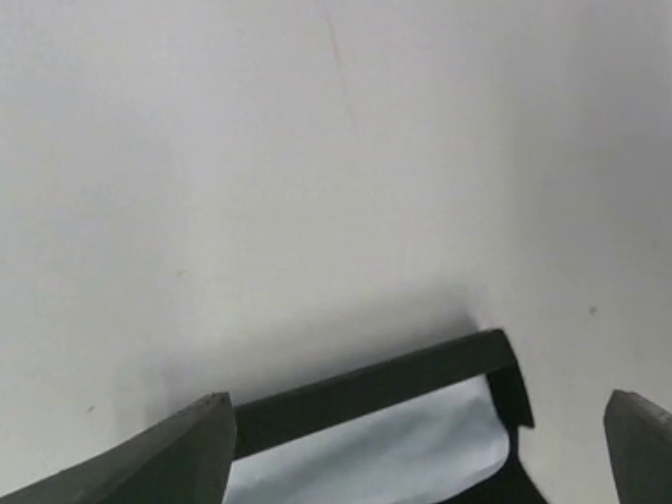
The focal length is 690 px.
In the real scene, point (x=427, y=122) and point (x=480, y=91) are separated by 0.04 meters, point to point.
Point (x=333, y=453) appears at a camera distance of 0.32 meters.
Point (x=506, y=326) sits 0.35 meters from the camera.
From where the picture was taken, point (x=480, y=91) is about 0.37 meters away.
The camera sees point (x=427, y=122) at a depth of 0.36 meters.
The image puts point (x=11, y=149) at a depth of 0.32 meters.
